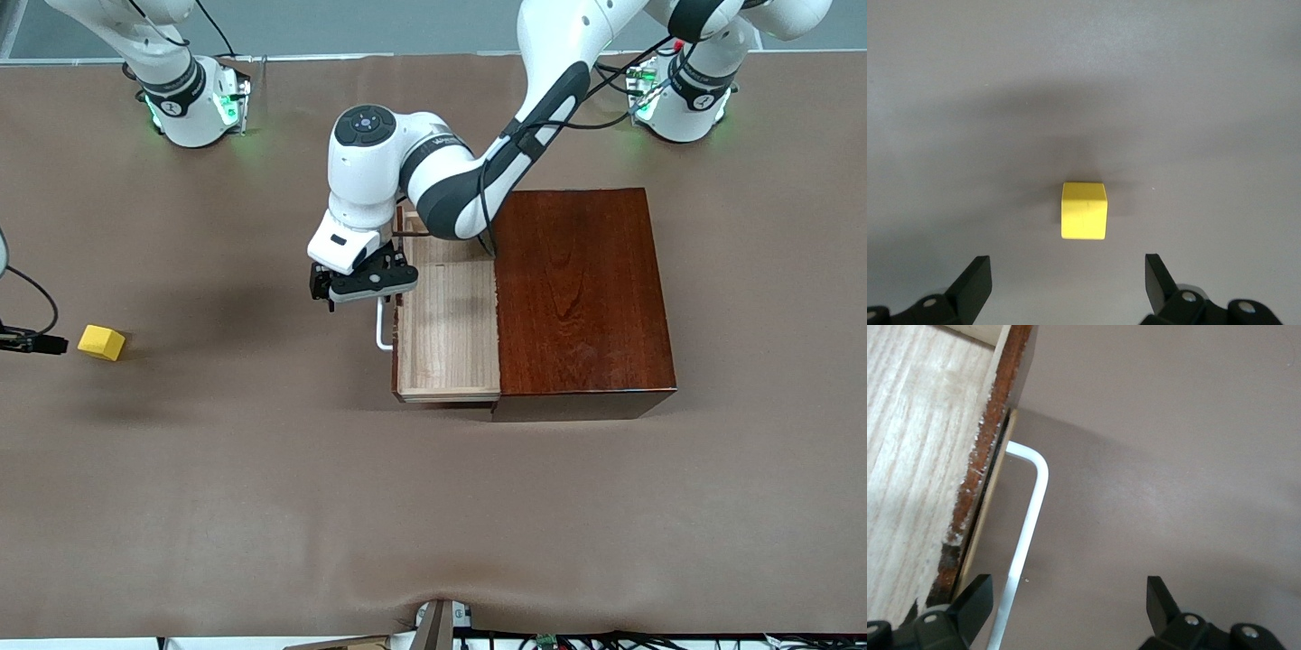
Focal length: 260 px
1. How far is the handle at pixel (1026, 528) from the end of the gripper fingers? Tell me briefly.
Distance is 150 mm.
